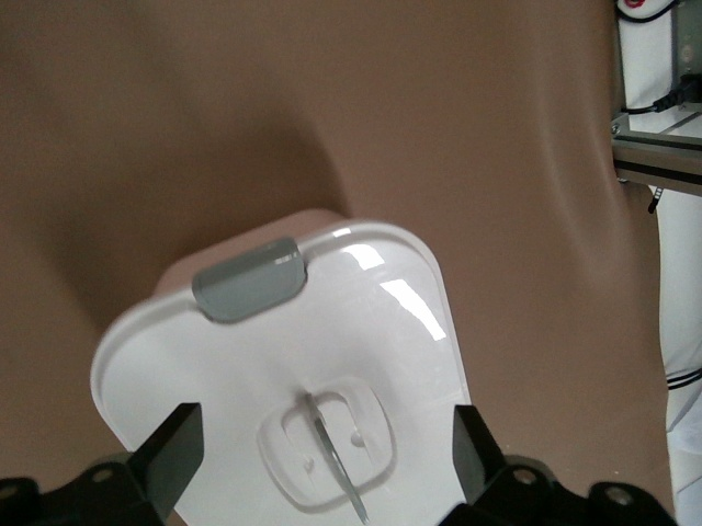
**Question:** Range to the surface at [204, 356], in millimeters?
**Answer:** 256 millimeters

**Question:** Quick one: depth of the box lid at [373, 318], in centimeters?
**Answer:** 28.3 centimeters

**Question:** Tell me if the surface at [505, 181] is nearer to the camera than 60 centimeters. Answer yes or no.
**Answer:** yes

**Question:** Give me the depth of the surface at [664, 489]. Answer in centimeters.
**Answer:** 85.0 centimeters

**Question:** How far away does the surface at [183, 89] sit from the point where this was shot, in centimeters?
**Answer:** 33.8 centimeters

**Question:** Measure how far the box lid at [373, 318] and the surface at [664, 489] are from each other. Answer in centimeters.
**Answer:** 93.0 centimeters

